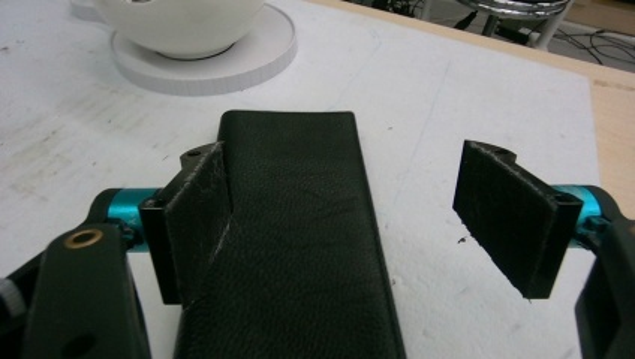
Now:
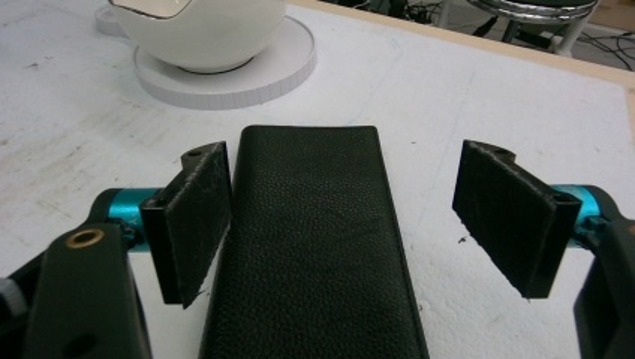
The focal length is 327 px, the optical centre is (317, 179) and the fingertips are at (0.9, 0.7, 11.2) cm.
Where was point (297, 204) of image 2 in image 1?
[275, 185]
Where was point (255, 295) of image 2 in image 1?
[233, 270]
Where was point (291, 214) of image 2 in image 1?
[269, 195]
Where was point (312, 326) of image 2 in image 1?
[288, 298]
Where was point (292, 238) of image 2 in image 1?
[270, 217]
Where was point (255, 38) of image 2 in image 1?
[236, 23]
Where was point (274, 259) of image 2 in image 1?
[252, 237]
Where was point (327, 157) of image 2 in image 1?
[305, 141]
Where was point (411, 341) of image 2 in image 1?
[382, 311]
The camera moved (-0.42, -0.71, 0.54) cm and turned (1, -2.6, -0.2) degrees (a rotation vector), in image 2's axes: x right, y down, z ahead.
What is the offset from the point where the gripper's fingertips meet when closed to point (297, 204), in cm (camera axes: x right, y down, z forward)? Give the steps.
In image 1: (275, 185)
Lens distortion: small
Corrected for the turn = (275, 185) rotated by (-1, 2.6, 0.2) degrees = (290, 191)
Disparity in y = 191 - 204 = -13 px
Pixels from centre = 191 - 179 = 12 px
Depth = (focal length * move down - pixels from centre * move ahead) / disparity = (327 * (-0.71) - 12 * 0.54) / (-13) = (-232.17 - 6.48) / (-13) = -238.65 / (-13) = 18.4 cm
Right of the camera = (x - centre x) * depth / focal length = (297 - 317) * 18.4 / 327 = -1.1 cm
Down from the camera = (y - centre y) * depth / focal length = (204 - 179) * 18.4 / 327 = 1.4 cm
Offset = (right, down, depth) - fingertips = (-1.1, 1.4, 18.4) - (0.9, 0.7, 11.2) = (-2.0, 0.7, 7.2) cm
Would the fingertips close on that exact spot? no
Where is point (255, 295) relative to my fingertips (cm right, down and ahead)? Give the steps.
In image 1: (233, 270)
Lens distortion: small
Corrected for the turn = (233, 270) rotated by (-1, 2.6, 0.2) degrees = (248, 275)
Disparity in y = 275 - 295 = -20 px
Pixels from centre = 275 - 179 = 96 px
Depth = (focal length * move down - pixels from centre * move ahead) / disparity = (327 * (-0.71) - 96 * 0.54) / (-20) = (-232.17 - 51.84) / (-20) = -284.01 / (-20) = 14.2 cm
Right of the camera = (x - centre x) * depth / focal length = (255 - 317) * 14.2 / 327 = -2.7 cm
Down from the camera = (y - centre y) * depth / focal length = (295 - 179) * 14.2 / 327 = 5.0 cm
Offset = (right, down, depth) - fingertips = (-2.7, 5.0, 14.2) - (0.9, 0.7, 11.2) = (-3.6, 4.3, 3.0) cm
Would the fingertips close on that exact spot? no
